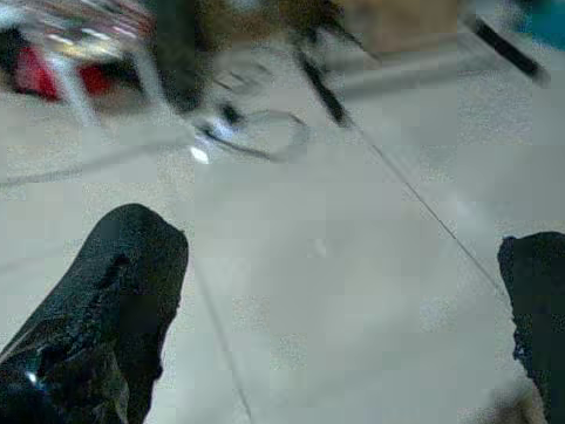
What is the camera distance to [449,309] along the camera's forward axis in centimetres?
85.6

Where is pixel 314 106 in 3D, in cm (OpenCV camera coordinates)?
(8.7, -28.1, 125.6)

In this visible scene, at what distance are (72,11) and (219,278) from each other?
0.682 m

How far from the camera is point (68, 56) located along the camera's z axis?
3.544 feet

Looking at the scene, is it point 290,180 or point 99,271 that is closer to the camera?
point 99,271

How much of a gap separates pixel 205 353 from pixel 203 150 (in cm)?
51.8

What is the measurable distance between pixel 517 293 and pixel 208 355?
822 millimetres

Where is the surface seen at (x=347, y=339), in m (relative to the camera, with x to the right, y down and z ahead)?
(0.117, 0.226, 0.848)

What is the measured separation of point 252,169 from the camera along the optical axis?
1130 millimetres

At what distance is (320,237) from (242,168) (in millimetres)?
284

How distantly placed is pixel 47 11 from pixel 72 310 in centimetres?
120.3

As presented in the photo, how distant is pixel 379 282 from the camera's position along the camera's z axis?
2.958 feet

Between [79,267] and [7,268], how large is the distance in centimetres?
106.3

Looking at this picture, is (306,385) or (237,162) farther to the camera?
(237,162)

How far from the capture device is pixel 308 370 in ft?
2.693

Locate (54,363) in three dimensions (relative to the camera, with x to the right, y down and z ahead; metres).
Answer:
(-0.028, 0.018, 0.060)

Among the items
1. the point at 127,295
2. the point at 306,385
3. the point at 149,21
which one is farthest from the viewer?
the point at 149,21

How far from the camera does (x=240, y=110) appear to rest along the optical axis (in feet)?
4.202

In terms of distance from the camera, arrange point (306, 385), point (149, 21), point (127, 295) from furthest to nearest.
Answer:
point (149, 21), point (306, 385), point (127, 295)

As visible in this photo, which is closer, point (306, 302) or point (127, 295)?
point (127, 295)

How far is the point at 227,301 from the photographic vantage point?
0.917 metres

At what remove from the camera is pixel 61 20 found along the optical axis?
107.2 centimetres

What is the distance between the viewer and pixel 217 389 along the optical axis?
822 millimetres
